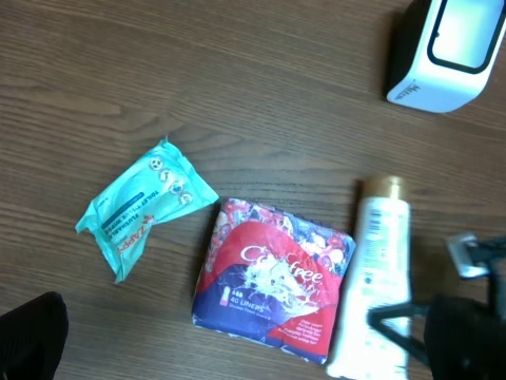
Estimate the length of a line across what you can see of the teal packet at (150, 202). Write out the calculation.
True span ≈ 12.0 cm
Edges: (99, 246), (192, 167)
Span in pixels = √((192 - 99)² + (246 - 167)²) = 122 px
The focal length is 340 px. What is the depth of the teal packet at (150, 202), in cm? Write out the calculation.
Distance from the camera = focal length · true span / span in pixels = 340 · 12.0 / 122 = 33.4 cm
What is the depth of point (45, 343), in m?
0.084
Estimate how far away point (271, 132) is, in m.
0.382
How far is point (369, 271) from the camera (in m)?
0.331
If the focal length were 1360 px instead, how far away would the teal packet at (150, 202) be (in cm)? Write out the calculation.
Distance from the camera = focal length · true span / span in pixels = 1360 · 12.0 / 122 = 133.8 cm
